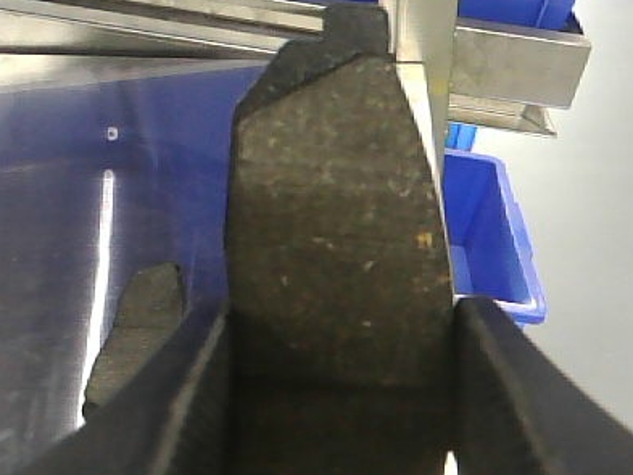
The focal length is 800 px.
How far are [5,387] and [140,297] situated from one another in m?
0.07

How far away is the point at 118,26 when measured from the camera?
2.103ft

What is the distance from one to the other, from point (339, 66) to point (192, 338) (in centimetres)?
4.5

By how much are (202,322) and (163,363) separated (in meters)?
0.01

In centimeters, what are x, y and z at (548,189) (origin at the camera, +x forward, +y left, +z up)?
(178.8, -52.6, 10.9)

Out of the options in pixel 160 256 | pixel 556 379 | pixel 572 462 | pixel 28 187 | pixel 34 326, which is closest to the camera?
pixel 572 462

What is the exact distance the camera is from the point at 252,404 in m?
0.12

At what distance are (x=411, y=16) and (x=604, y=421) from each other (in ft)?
1.83

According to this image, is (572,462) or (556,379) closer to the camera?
(572,462)

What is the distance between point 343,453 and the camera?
4.78 inches

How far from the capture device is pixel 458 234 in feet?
4.30

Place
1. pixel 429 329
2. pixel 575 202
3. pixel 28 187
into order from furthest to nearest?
1. pixel 575 202
2. pixel 28 187
3. pixel 429 329

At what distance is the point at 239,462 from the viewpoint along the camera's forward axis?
121 mm

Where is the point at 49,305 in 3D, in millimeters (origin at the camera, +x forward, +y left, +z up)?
(423, 138, -34)

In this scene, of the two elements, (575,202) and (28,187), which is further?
(575,202)

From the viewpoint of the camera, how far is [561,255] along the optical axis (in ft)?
5.33

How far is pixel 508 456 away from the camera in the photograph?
0.09 meters

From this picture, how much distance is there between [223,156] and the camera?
52.6 centimetres

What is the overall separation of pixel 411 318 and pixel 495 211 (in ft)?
3.57

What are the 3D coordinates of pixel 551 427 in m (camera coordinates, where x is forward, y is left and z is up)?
(0.083, -0.024, -0.019)

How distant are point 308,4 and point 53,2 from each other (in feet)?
0.71

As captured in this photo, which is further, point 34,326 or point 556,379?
point 34,326

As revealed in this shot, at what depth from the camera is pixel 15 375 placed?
38.9 cm
